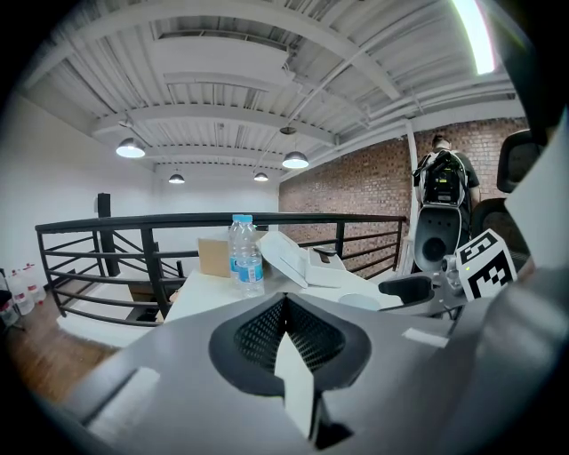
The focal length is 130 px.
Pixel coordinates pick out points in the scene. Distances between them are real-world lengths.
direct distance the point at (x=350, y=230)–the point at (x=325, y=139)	221 centimetres
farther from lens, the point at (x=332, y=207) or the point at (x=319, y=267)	The point at (x=332, y=207)
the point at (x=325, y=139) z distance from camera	277 centimetres
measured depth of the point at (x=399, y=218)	158 centimetres
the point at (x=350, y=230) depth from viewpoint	282 centimetres
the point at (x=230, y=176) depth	522 centimetres
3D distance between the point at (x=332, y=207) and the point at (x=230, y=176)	428 centimetres
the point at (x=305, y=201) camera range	443 centimetres
